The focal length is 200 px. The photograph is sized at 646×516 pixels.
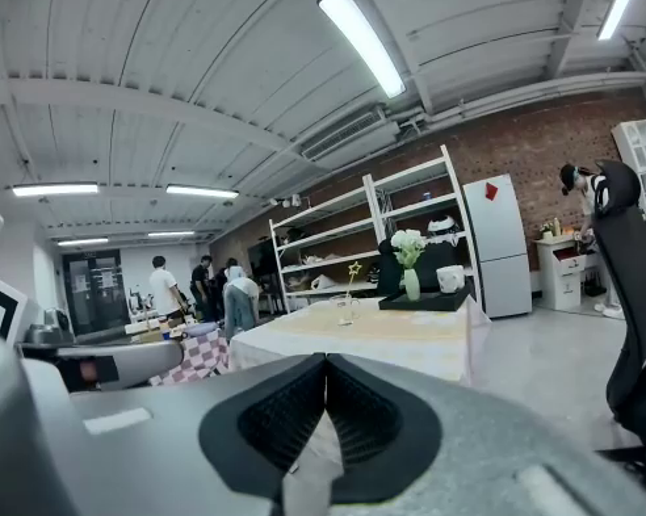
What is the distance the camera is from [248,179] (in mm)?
3293

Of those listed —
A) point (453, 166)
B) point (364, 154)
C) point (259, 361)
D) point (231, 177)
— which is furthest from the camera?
point (231, 177)

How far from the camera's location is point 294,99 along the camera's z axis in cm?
189.8

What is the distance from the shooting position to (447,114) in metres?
1.87

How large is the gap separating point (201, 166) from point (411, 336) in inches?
139.69

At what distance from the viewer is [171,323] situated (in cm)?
146.3

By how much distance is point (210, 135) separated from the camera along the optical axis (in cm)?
214.0

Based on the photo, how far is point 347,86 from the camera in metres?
1.81

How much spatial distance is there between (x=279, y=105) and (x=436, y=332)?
2602 mm

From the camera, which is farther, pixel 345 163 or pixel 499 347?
pixel 345 163

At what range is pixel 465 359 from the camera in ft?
1.00

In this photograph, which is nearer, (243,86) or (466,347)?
(466,347)

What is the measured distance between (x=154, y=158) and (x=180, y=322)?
2320 mm

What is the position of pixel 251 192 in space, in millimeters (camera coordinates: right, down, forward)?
(-1609, -1469, 4199)

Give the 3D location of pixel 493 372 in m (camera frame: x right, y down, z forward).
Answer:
(1.258, 0.858, 1.073)

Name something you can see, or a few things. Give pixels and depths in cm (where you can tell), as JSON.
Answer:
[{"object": "cup", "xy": [347, 311], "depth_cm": 66.5}, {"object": "star stick", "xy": [355, 271]}]

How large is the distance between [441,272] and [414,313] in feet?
0.60

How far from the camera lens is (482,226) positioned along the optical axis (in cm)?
169.9
